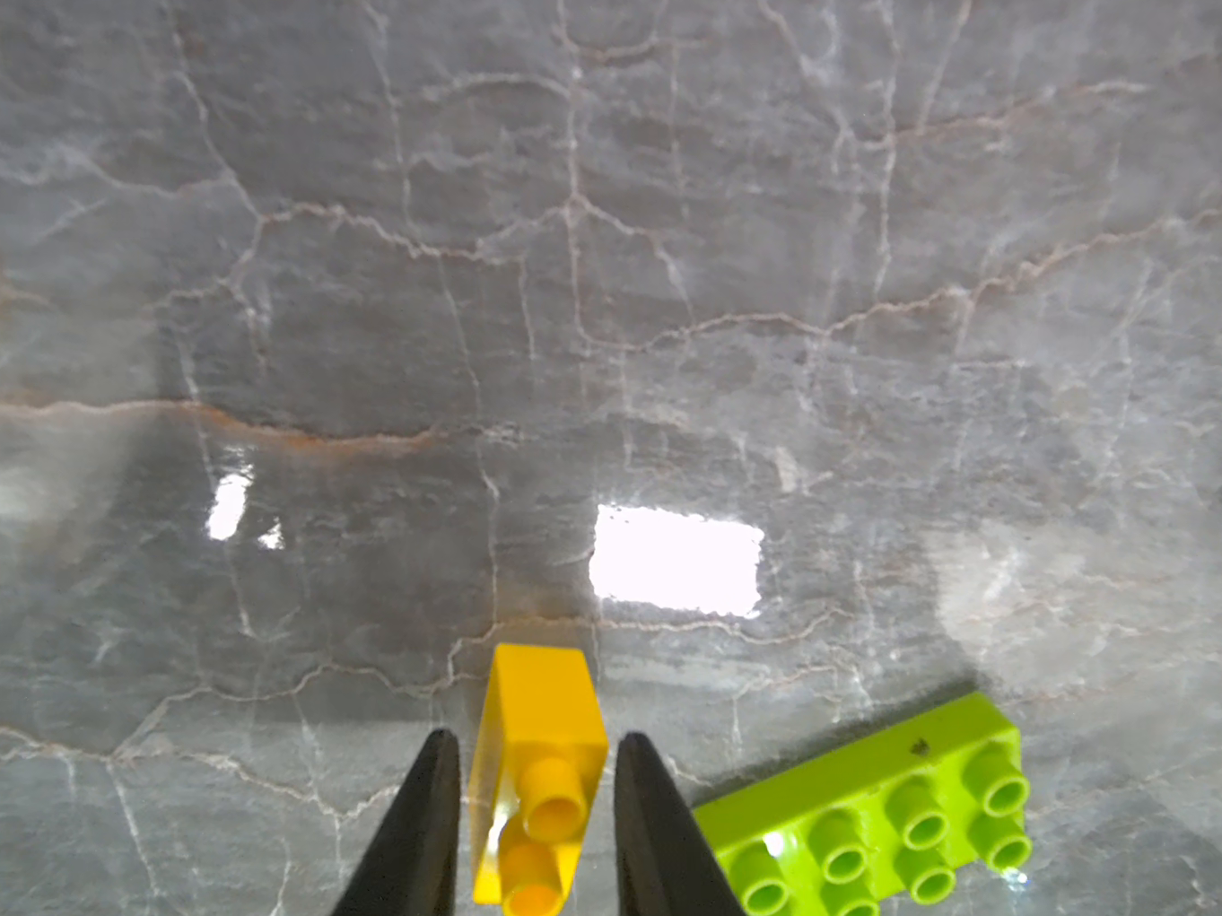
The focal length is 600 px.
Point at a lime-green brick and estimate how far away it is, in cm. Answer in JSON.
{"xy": [869, 824], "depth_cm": 11.5}
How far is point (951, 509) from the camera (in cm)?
10.6
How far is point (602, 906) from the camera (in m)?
0.127
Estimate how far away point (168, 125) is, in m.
0.071
